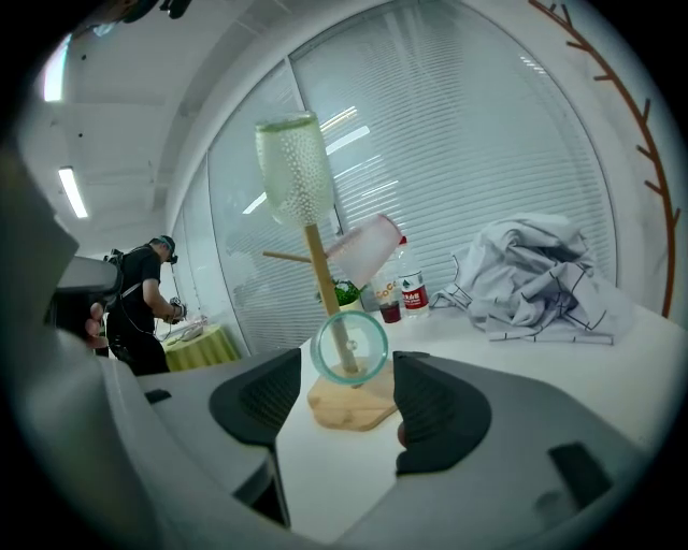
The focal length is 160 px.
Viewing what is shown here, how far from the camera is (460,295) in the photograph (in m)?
0.359

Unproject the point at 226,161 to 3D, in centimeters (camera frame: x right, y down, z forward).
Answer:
(-88.6, -81.1, 91.1)

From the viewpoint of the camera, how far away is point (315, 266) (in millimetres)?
218

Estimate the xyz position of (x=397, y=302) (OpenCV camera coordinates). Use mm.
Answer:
(148, 92, 447)

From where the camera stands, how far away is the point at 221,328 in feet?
4.144

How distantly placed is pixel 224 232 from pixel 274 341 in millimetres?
852

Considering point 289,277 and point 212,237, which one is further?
point 212,237

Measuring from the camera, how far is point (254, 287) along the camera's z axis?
3.040 ft

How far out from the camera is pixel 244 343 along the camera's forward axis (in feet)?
3.815

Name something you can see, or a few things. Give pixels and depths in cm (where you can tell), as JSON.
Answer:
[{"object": "pale pink cup", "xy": [367, 244], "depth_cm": 21.4}, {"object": "person", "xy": [139, 305]}, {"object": "clear glass cup", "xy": [350, 346]}, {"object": "textured green cup", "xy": [294, 169], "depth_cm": 12.0}]

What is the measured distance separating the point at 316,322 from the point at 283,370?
702 mm

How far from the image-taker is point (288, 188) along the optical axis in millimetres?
135

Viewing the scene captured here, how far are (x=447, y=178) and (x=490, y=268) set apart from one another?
303 mm

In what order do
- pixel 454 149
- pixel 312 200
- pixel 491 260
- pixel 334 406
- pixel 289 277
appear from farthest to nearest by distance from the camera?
1. pixel 289 277
2. pixel 454 149
3. pixel 491 260
4. pixel 334 406
5. pixel 312 200

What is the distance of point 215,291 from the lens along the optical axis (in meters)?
1.253

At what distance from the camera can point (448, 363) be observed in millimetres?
64

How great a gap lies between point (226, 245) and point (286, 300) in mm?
689
